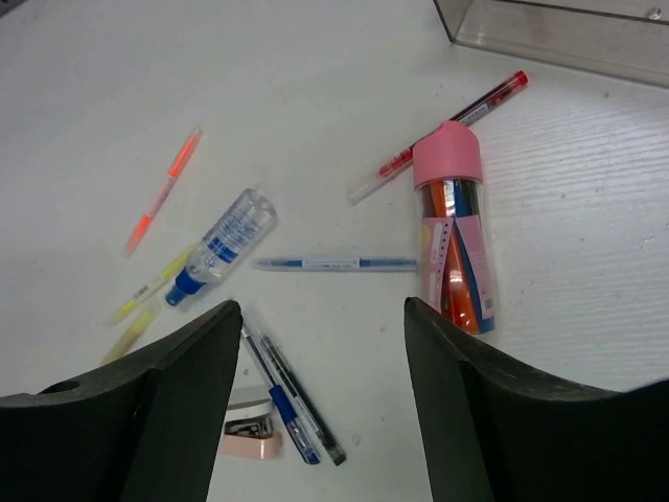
Operator: Identify whichever of the pink-capped tube at (452, 241) and the spot at (318, 425) lies farther from the camera.
[a] the pink-capped tube at (452, 241) [b] the spot at (318, 425)
Robot: [b]
Operator: What is the depth value of the spot at (564, 150)?
[a] 31.8 in [b] 21.6 in [c] 10.0 in [d] 14.7 in
Robot: [c]
Operator: Of the spot at (487, 99) and the spot at (10, 140), which lies nearer to the camera?
[a] the spot at (487, 99) [b] the spot at (10, 140)
Robot: [a]
Operator: Range to the spot at (179, 409)?
[a] 3.6 in [b] 2.0 in
Robot: [a]
Operator: When you look at this photo, can you tell me which of the two, the spot at (435, 480) or the spot at (259, 73), is positioned farther away from the camera that took it?
[a] the spot at (259, 73) [b] the spot at (435, 480)
Robot: [a]
Operator: The spot at (179, 409) and the pink-capped tube at (452, 241): distance?
[a] 7.2 in [b] 3.4 in
Robot: [a]
Operator: Measure the spot at (318, 425) to the spot at (564, 150), straight line.
[a] 9.9 in [b] 16.1 in
Robot: [a]
